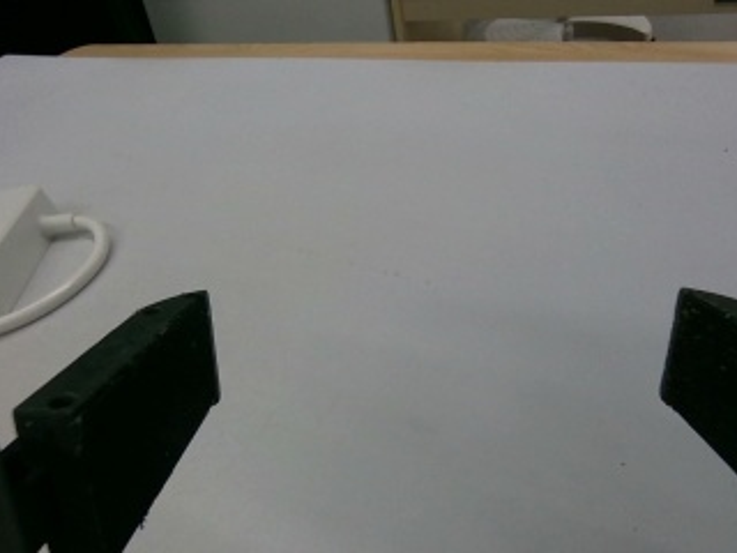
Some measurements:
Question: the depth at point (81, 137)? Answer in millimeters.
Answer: I'd estimate 397 millimeters.

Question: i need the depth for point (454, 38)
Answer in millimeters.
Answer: The depth is 1753 millimeters.

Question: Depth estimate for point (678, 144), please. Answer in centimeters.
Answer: Its depth is about 25.0 centimeters.

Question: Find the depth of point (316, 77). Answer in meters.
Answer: Around 0.405 meters.

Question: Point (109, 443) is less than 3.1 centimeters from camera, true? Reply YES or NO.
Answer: NO

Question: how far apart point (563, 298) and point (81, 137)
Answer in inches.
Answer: Estimated: 15.0 inches.

